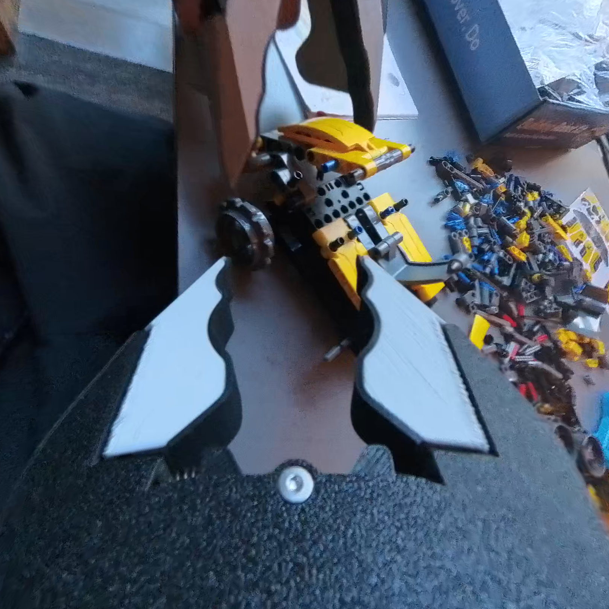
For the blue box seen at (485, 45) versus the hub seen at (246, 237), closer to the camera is the hub.
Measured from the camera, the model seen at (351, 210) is 7.3 in away.
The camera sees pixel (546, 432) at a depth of 2.6 in.
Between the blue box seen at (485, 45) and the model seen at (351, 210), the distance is 9.7 in.
